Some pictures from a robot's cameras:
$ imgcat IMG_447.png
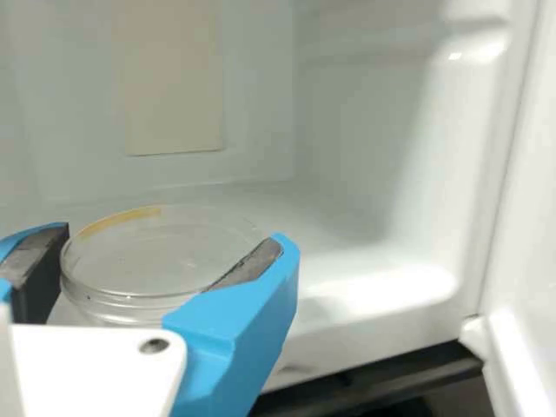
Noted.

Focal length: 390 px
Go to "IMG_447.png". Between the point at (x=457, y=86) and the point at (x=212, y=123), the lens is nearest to the point at (x=457, y=86).
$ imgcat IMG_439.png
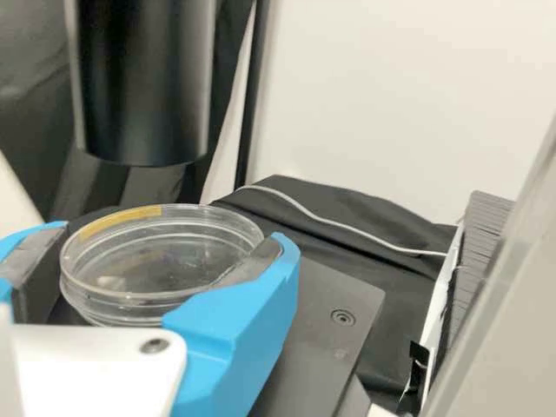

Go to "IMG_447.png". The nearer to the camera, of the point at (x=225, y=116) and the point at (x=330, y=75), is the point at (x=330, y=75).
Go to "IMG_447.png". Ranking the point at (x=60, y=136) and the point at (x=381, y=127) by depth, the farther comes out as the point at (x=60, y=136).
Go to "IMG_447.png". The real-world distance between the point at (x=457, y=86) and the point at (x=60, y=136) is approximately 34.0cm.
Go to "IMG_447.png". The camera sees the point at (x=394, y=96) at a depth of 26.3cm.
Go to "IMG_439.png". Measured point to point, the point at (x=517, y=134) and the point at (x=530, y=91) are 7.9cm apart.
